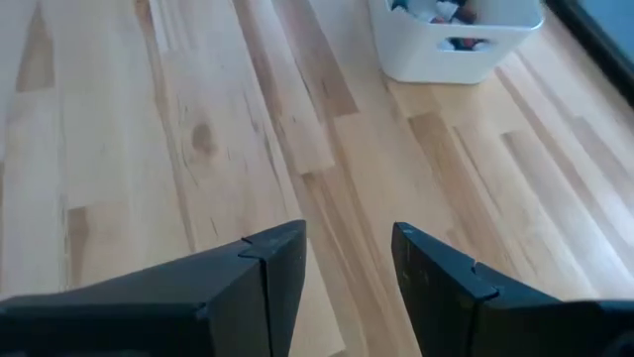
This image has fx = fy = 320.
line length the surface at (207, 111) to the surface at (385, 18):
7.7 in
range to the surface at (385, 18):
12.3 in
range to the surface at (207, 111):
11.9 in
